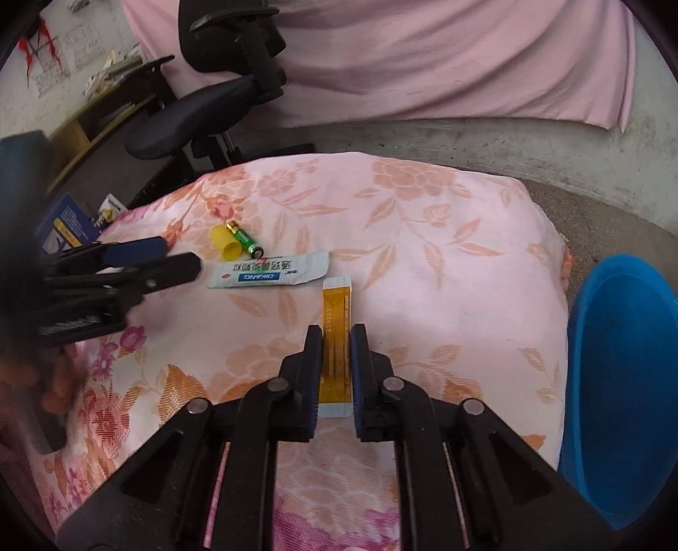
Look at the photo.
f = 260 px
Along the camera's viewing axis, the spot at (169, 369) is 11.6 centimeters out.
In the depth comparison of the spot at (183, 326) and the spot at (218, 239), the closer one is the spot at (183, 326).
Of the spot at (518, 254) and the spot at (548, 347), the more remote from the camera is the spot at (518, 254).
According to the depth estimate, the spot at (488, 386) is 9.2 centimeters from the camera.
